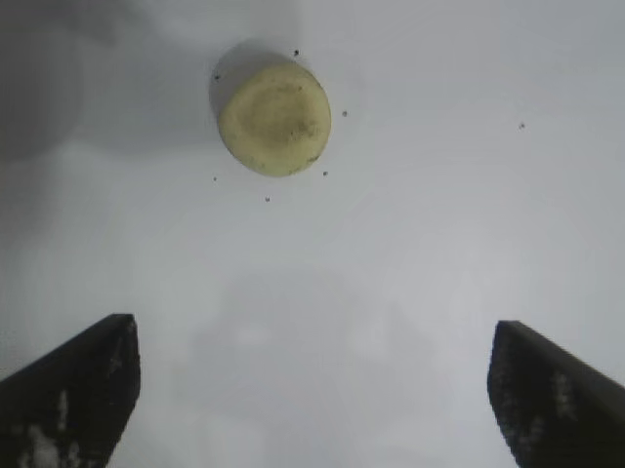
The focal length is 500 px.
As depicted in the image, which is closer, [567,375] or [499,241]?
[567,375]

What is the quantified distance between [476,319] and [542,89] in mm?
143

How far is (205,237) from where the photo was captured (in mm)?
307

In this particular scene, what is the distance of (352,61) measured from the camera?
293mm

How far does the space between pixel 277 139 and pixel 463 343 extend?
169 mm

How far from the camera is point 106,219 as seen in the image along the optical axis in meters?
0.307

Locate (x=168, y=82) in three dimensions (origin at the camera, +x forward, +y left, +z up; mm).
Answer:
(297, 87, 83)

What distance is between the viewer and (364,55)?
29.2 centimetres

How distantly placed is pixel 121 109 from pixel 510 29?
0.232 meters

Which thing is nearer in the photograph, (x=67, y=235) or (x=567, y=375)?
(x=567, y=375)

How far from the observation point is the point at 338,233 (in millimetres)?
306

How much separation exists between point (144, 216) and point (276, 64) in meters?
0.123

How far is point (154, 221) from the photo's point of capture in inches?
12.08

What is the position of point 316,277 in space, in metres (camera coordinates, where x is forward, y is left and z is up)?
(0.309, -0.001, -0.034)

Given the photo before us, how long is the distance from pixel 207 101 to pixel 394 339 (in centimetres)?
18.4

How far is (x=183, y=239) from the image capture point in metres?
0.308

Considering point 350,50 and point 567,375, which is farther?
point 350,50

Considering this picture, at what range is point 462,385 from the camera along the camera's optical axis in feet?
1.029

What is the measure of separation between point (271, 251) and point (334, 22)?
139 millimetres

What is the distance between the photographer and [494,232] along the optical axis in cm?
30.4

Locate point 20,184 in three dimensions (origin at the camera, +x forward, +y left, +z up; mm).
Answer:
(305, 178, 23)
